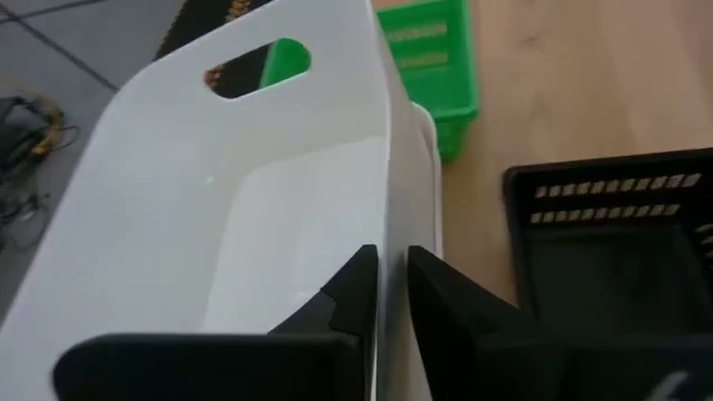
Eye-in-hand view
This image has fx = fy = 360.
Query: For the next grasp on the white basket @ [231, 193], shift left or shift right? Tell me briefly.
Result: From what I can see, left.
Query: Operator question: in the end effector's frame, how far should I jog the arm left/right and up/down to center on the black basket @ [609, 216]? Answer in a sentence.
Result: The gripper should go 13.9 cm to the right and 2.5 cm down.
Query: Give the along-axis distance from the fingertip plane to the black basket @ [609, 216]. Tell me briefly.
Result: 10.3 cm from the fingertips.
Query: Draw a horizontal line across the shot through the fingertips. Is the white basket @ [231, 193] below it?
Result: No.
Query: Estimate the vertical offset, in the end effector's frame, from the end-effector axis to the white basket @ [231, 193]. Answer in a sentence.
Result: In the tool frame, the vertical correction needed to align with the white basket @ [231, 193] is 2.2 cm down.
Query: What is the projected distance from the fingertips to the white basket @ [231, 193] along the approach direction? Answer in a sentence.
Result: That'd be 13.6 cm.
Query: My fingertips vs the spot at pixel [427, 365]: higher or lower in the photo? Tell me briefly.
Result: In the photo, the fingertips appear higher than the spot at pixel [427, 365].
